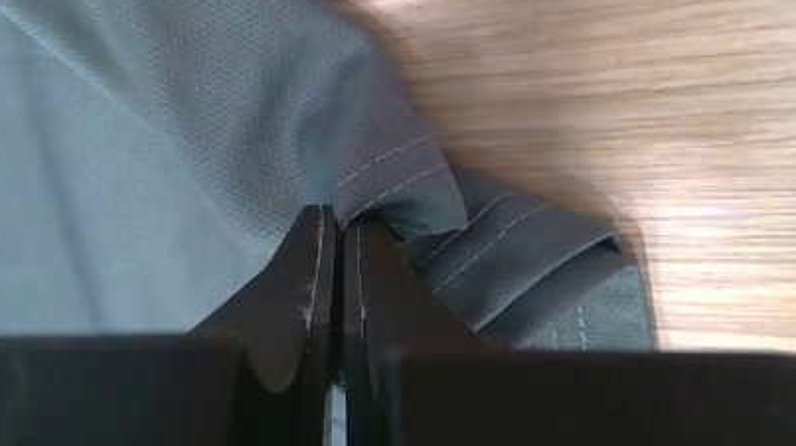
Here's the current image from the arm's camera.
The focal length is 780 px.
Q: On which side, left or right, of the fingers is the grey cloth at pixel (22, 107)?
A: left
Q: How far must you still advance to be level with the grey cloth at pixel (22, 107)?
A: 2.4in along the approach axis.
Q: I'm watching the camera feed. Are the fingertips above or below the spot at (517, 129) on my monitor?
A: The fingertips appear below the spot at (517, 129) in the image.
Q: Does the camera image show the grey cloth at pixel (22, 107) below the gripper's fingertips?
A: No.
